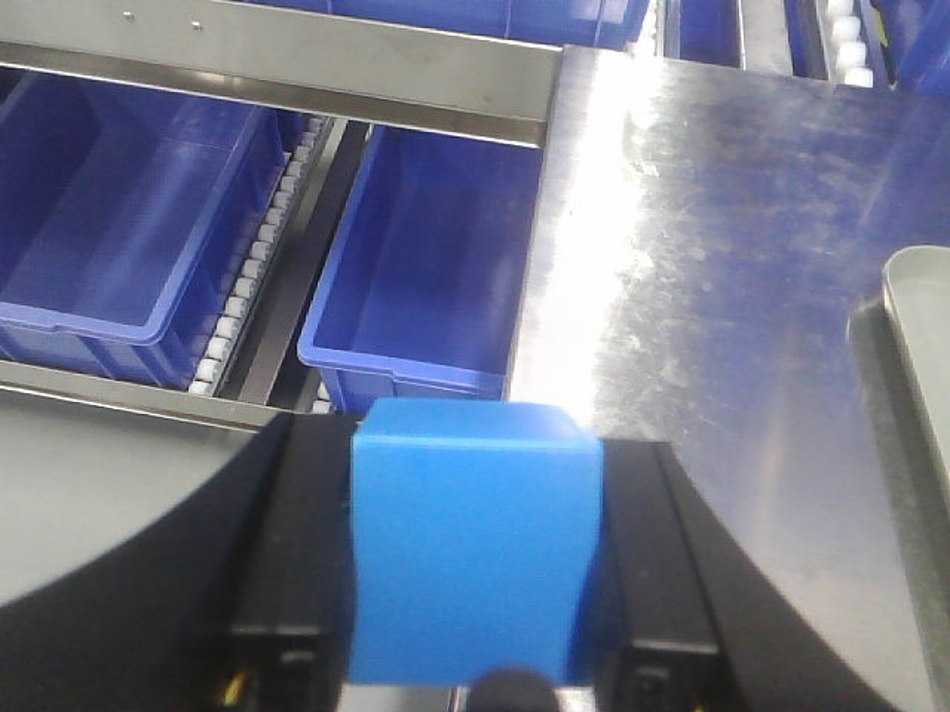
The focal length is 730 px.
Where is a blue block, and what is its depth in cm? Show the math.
Position in the image: (477, 493)
Opposite edges: (475, 676), (478, 402)
Apparent size = √((478 − 475)² + (676 − 402)²) = 274 px
True size ≈ 3.8 cm
Depth = focal length × true size ÷ apparent size = 730 × 3.8 ÷ 274 = 10.1 cm
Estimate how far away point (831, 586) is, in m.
0.274
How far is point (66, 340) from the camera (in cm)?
87.8
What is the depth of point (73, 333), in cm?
82.5
